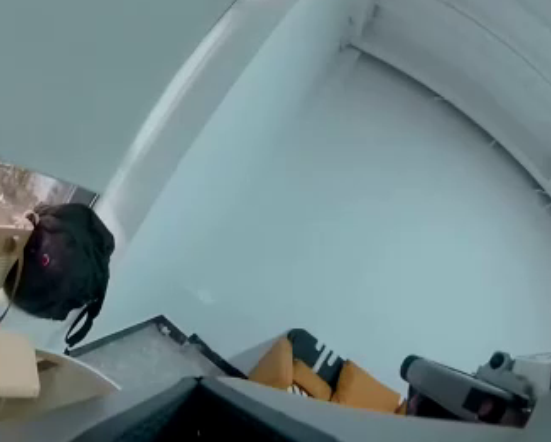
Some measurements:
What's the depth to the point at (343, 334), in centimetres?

Depth: 175 centimetres.

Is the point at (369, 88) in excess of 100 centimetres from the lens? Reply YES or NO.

YES.

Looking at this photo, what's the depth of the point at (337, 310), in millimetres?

Looks like 1766 millimetres.

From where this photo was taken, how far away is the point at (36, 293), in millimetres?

Maybe 463 millimetres.

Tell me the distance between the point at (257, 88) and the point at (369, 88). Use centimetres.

Around 126 centimetres.

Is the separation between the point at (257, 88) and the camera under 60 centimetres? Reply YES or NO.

NO.

